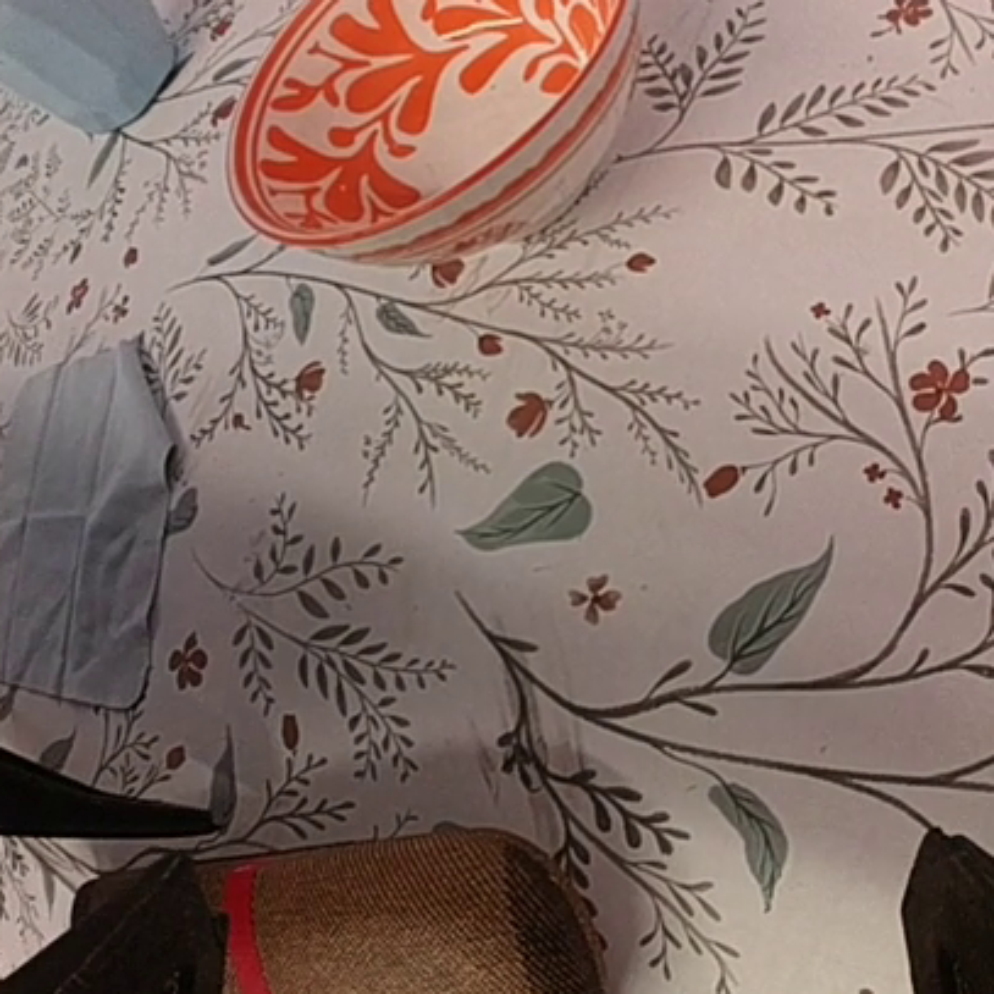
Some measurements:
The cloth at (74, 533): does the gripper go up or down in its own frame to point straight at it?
down
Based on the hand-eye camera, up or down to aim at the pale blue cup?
up
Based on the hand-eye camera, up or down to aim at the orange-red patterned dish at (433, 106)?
up
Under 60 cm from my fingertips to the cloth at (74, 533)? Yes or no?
yes
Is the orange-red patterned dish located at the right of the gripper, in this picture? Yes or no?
no
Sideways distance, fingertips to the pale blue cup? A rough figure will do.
22 cm left
